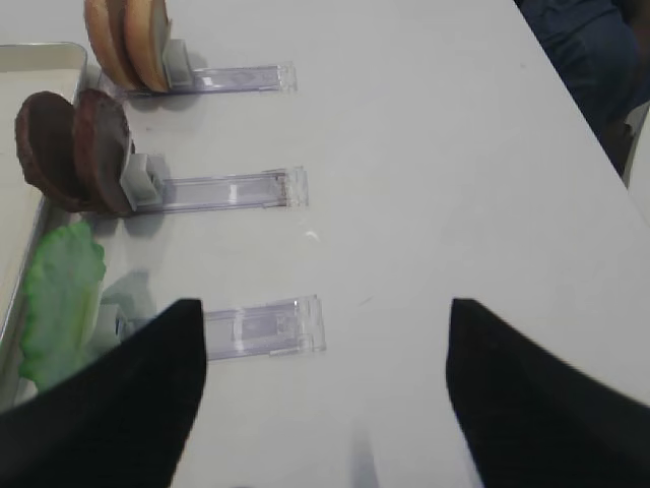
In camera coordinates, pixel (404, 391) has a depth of 32 cm.
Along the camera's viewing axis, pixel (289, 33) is 55 cm out.
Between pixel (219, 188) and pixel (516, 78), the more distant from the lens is pixel (516, 78).
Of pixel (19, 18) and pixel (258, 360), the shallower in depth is pixel (258, 360).
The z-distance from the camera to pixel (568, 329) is 35 cm.
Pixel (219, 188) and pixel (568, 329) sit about 29 cm from each other.
